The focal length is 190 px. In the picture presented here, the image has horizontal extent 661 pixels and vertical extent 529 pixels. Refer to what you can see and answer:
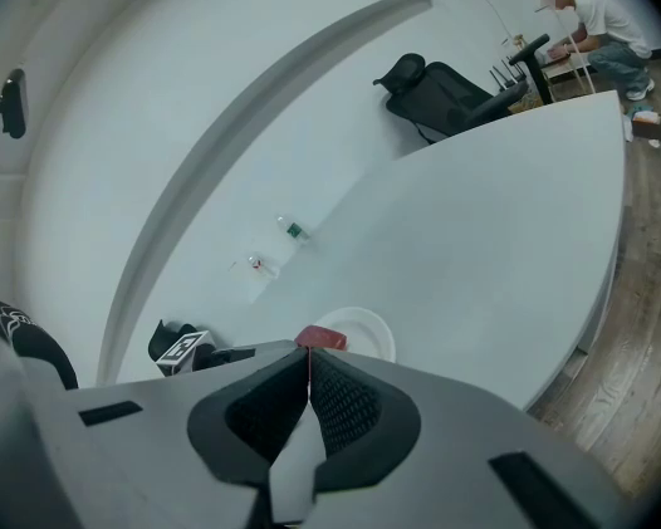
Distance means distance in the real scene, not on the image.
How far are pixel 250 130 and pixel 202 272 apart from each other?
32.48 inches

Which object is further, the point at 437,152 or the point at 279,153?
the point at 279,153

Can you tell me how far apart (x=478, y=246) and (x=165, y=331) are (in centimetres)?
140.3

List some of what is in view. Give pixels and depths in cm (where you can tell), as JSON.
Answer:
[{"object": "meat", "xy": [319, 339], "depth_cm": 20.6}, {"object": "person", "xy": [593, 20]}]

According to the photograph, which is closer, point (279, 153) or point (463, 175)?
point (463, 175)

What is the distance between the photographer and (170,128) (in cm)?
59.9

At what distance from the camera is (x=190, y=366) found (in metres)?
0.174

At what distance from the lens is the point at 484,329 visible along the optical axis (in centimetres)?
12.1

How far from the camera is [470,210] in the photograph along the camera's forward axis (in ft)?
0.680

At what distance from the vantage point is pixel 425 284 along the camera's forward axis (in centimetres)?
20.1

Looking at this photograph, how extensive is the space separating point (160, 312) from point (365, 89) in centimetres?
186.3

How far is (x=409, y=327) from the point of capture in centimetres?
18.1

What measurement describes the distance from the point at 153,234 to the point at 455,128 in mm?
1620

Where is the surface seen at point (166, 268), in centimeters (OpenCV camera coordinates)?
(-95.8, 3.0, 88.7)

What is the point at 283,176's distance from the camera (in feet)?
2.965

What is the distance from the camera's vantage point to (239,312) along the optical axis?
105.1 centimetres

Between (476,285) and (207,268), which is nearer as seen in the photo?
(476,285)

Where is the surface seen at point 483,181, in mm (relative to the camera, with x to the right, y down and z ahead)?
(212, -111, 213)
